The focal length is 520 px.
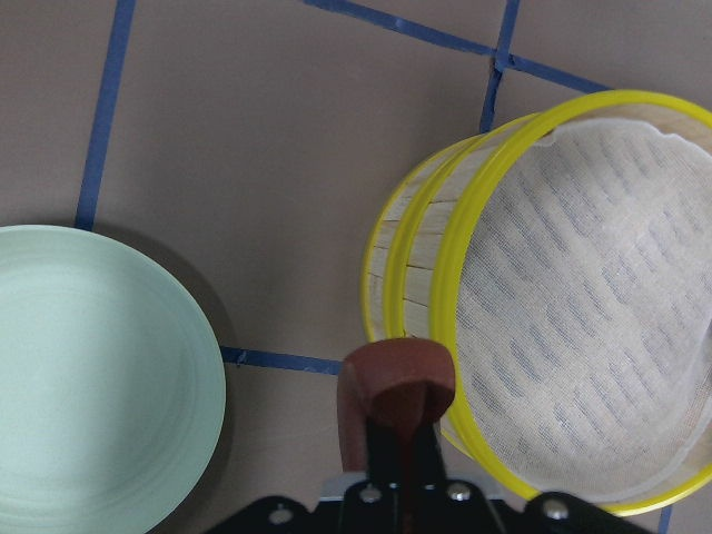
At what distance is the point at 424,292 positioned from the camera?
251mm

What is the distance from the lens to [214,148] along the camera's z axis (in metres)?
0.33

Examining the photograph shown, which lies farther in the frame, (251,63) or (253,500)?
(253,500)

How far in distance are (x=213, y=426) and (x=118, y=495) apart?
7.6 centimetres

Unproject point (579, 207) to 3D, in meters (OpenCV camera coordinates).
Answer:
(0.124, -0.035, 0.291)

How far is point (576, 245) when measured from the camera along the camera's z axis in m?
0.29

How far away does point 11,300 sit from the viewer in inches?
11.88

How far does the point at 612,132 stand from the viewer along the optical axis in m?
0.28

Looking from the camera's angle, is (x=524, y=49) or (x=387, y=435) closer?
(x=387, y=435)

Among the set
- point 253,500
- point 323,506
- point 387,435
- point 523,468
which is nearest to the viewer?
point 323,506

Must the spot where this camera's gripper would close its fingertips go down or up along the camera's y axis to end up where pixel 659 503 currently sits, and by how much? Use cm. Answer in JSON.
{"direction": "down", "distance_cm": 6.9}

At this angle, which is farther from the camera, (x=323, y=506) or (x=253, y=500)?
(x=253, y=500)

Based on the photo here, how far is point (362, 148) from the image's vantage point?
0.35 m

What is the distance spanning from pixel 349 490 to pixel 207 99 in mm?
274

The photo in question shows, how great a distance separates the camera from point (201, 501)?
34.5 cm

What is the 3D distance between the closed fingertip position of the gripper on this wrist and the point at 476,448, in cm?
10.8

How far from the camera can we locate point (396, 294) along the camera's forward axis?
0.28m

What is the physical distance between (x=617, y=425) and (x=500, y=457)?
0.272 ft

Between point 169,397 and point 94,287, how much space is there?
82mm

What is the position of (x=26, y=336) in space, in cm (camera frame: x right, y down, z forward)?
(-19.8, 4.0, 30.6)

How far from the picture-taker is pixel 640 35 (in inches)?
15.43

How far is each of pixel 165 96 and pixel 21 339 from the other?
16.9 centimetres

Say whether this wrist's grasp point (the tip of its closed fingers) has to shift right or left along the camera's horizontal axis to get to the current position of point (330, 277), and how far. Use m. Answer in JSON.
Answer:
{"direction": "left", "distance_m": 0.032}

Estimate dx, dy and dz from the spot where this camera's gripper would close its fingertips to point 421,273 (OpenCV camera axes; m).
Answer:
(0.018, -0.055, 0.096)

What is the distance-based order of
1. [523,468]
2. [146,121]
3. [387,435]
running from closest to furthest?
[387,435] → [523,468] → [146,121]

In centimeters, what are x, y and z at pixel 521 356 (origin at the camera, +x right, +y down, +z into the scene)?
(9.2, 5.0, 29.2)

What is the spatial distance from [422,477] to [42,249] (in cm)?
26.6
